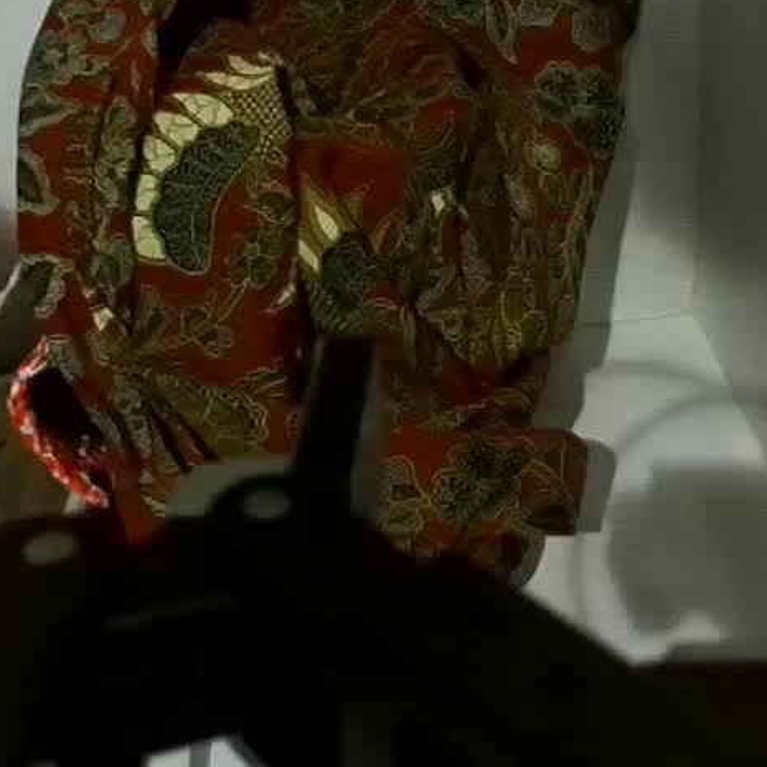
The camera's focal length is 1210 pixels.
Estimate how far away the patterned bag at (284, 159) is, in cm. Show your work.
Actual size ≈ 32.9 cm
Edge pixels: (20, 129), (597, 196)
Apparent size = √((597 − 20)² + (196 − 129)²) = 581 px
Depth = focal length × actual size ÷ apparent size = 1210 × 32.9 ÷ 581 = 68.5 cm
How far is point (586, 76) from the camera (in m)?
0.759
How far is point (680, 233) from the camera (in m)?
0.948
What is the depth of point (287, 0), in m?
0.718
